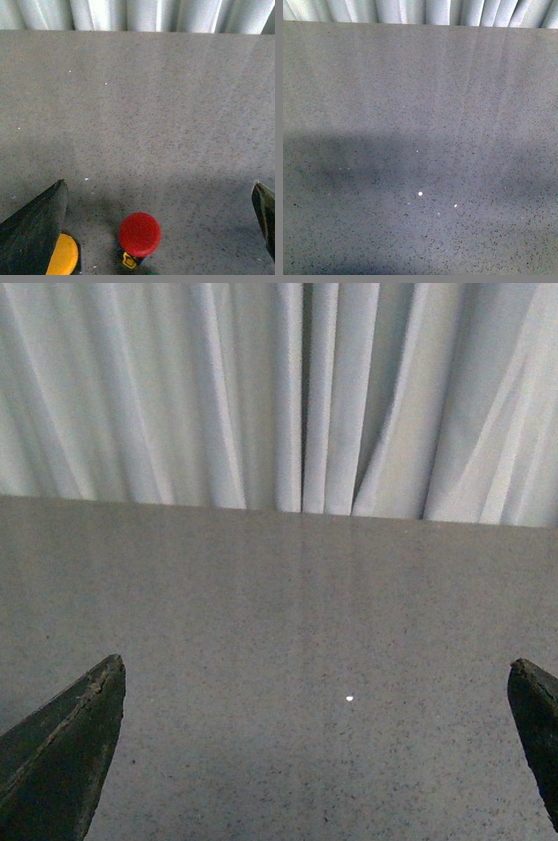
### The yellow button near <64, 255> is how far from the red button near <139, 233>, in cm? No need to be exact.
approximately 7 cm

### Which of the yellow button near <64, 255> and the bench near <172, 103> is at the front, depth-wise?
the yellow button

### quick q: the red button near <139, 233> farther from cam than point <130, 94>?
no

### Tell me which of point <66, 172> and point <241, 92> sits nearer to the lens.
point <66, 172>

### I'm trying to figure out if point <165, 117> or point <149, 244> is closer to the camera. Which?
point <149, 244>

